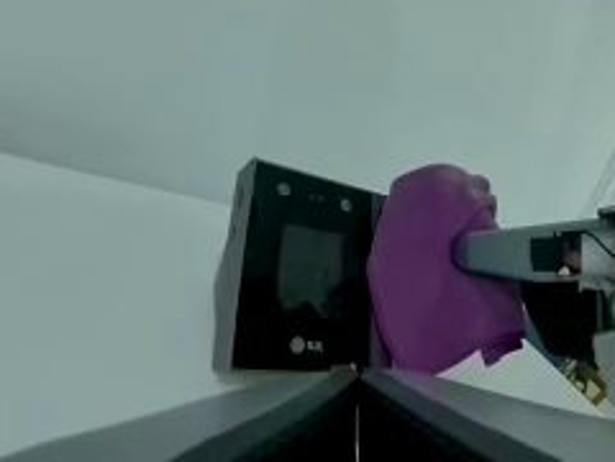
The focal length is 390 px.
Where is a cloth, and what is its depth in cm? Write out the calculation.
Pixel: (436, 311)
Edge pixels: (420, 171), (458, 362)
Apparent span = √((458 - 420)² + (362 - 171)²) = 195 px
True span ≈ 13.7 cm
Distance = focal length · true span / apparent span = 390 · 13.7 / 195 = 27.4 cm
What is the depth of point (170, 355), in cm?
20.7
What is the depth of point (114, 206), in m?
0.32
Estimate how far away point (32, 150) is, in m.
0.37
